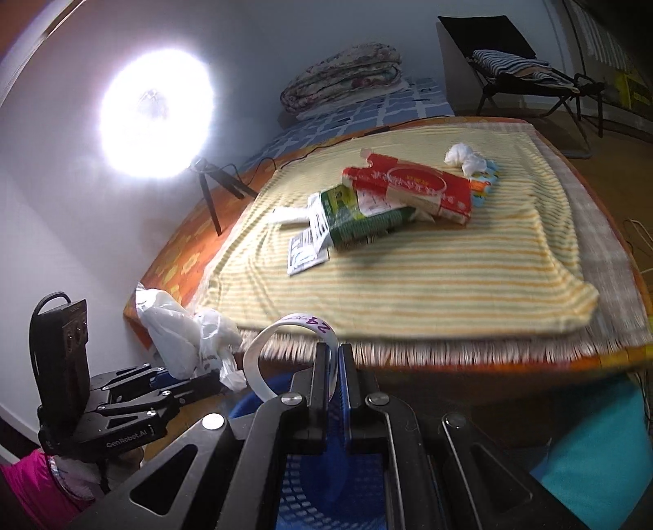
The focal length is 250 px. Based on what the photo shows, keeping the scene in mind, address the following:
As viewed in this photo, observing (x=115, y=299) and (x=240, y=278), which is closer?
(x=240, y=278)

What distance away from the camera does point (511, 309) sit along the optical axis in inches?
6.95

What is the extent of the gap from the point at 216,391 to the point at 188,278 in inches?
15.63

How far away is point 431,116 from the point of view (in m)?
0.591

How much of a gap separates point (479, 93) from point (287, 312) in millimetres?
1953

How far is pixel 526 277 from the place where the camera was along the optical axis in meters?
0.185

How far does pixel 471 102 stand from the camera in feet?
3.994

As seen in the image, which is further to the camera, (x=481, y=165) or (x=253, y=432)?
(x=481, y=165)

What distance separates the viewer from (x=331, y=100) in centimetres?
115.6

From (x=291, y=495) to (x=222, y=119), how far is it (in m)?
1.485

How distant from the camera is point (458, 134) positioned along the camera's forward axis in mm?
390

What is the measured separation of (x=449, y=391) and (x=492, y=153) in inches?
14.92

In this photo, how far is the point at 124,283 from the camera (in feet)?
2.194

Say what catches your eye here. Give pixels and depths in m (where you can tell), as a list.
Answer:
- green packet [359,216]: 0.278 m
- red packet [412,192]: 0.250 m
- folded quilt [347,78]: 1.025 m
- black chair [491,36]
- printed paper [306,257]: 0.324 m
- striped yellow blanket [449,277]: 0.225 m

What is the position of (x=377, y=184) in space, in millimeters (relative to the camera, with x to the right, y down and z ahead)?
(54, -107, 255)

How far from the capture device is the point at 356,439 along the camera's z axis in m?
0.067

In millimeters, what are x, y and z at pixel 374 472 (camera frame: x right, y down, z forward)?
(86, 352, 366)

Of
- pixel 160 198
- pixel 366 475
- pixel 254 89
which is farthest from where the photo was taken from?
pixel 254 89
